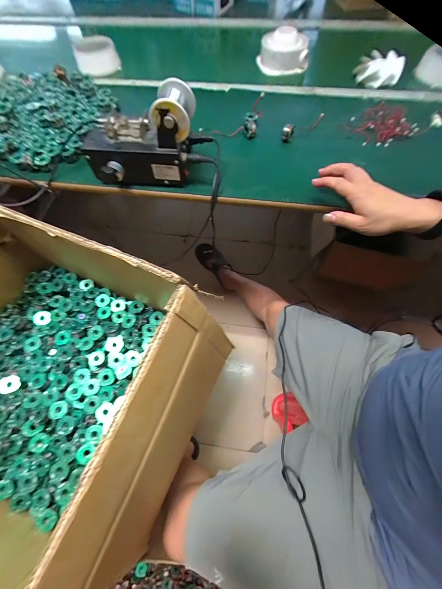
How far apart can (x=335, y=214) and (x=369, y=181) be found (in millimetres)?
71

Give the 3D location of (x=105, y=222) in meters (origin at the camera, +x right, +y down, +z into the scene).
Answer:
(-0.667, -0.417, 1.355)

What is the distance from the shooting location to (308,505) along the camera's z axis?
1.463 ft

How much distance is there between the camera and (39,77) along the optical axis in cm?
65.0

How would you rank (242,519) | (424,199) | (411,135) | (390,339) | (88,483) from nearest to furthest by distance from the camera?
(88,483) < (424,199) < (242,519) < (390,339) < (411,135)

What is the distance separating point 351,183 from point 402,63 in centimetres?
57.8

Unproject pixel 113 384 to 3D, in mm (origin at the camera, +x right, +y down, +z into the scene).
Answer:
(-221, 185, 483)

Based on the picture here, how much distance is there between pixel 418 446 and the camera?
29.9 cm

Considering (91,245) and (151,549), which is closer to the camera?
(91,245)

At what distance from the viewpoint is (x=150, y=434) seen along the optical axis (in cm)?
32.8

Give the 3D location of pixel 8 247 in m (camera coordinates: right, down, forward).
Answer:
(-0.467, -0.103, 0.517)

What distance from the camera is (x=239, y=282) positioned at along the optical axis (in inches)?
42.19

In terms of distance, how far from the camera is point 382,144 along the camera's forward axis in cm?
54.3

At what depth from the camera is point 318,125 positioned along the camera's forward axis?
0.568 metres

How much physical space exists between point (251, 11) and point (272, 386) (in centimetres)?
147.8

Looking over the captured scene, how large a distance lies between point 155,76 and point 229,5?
0.521 metres

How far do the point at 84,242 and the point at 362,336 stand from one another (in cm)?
64.1

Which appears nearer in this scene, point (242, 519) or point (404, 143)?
point (242, 519)

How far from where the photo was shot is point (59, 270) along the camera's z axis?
605 millimetres

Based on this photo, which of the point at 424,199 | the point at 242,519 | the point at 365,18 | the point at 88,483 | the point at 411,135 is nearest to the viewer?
the point at 88,483

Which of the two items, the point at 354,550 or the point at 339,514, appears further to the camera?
the point at 339,514

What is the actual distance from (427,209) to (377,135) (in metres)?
0.296

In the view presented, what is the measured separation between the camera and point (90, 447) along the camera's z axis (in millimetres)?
437
